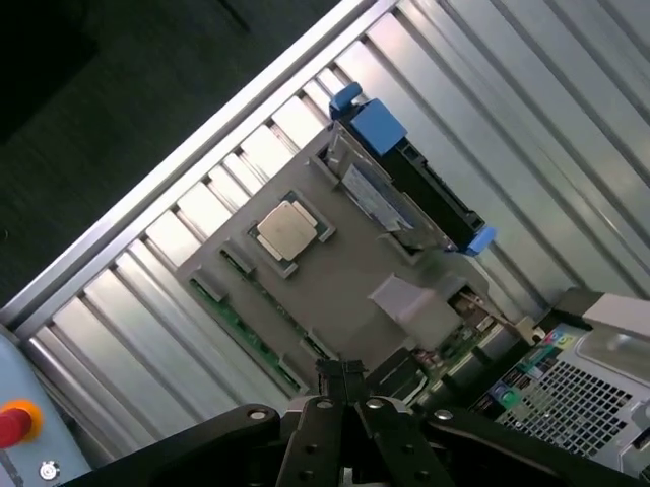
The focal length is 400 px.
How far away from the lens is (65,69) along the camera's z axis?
1.20 metres

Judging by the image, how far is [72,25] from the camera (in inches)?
47.16

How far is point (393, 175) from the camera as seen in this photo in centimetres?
22.4

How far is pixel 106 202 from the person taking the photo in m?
1.20

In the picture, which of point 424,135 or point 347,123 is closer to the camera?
point 347,123

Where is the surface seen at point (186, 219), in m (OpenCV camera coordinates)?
(-0.130, -0.027, 0.378)

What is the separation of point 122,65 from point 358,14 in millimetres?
1096

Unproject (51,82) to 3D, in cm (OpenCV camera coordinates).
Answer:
(-82.6, -50.2, 119.6)

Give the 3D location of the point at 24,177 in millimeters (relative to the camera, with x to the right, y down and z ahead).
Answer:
(-904, -215, 1194)

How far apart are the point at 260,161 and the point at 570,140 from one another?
301mm

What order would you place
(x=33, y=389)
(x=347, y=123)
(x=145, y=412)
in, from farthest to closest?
(x=145, y=412), (x=33, y=389), (x=347, y=123)

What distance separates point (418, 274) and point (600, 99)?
24.8 centimetres

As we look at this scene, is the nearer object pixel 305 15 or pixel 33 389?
pixel 33 389

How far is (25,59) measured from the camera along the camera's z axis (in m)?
1.20

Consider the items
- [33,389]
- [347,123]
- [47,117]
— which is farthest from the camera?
[47,117]

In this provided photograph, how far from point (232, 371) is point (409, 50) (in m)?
0.35

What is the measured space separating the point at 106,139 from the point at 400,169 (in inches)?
48.57

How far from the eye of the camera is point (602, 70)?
38.5cm

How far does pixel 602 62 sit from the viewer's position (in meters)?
0.38

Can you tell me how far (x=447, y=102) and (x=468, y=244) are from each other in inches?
8.37

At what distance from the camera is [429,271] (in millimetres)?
376

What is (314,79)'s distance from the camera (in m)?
0.38
